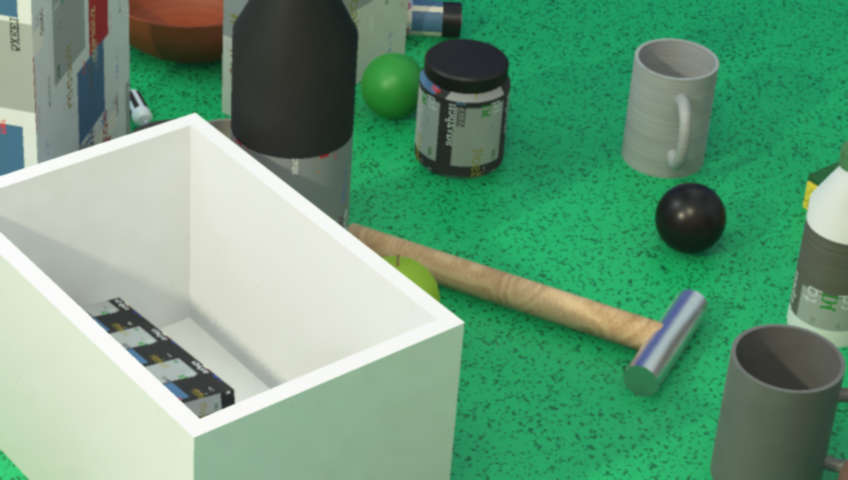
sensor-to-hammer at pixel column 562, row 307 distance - 1.62 m
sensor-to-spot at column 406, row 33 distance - 1.99 m
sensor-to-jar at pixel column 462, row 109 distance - 1.75 m
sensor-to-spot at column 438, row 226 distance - 1.74 m
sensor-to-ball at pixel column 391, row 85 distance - 1.84 m
